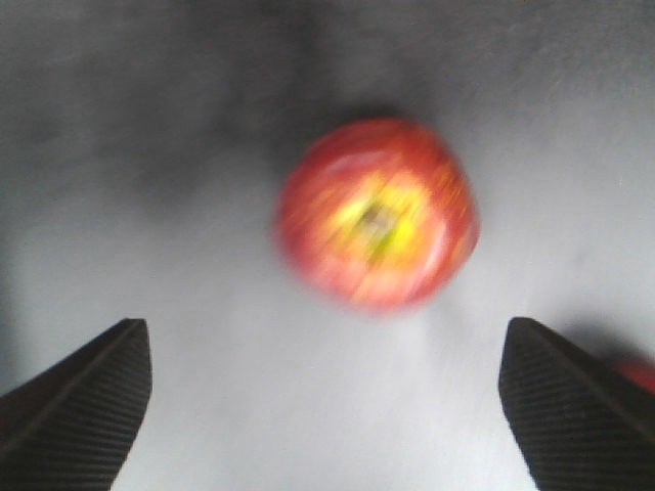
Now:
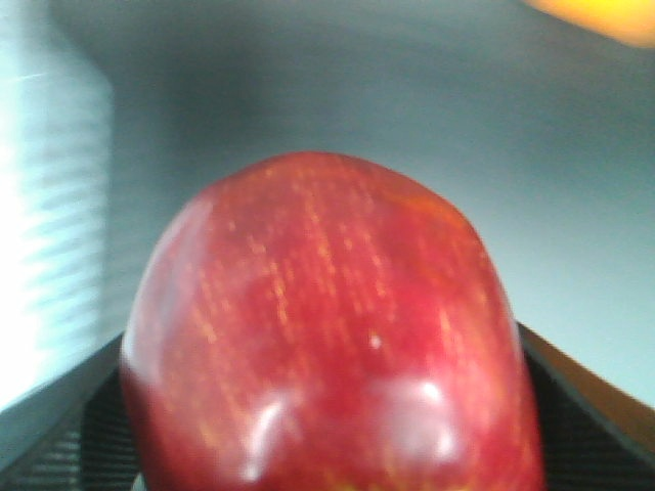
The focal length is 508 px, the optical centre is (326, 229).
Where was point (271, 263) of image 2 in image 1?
moved
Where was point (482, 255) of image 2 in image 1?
moved
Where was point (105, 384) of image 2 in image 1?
on the gripper
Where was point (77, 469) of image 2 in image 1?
on the gripper
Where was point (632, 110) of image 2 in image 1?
out of view
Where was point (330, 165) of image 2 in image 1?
moved
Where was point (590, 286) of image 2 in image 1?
[544, 290]
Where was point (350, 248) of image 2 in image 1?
moved
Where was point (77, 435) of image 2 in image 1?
on the gripper
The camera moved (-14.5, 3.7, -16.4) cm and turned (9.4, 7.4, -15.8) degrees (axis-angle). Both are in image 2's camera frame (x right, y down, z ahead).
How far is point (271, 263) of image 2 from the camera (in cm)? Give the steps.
In image 1: it moved, so can't triangulate
Estimated depth: about 8.4 cm
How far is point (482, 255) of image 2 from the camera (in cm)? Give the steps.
In image 1: it moved, so can't triangulate
Estimated depth: about 9.9 cm
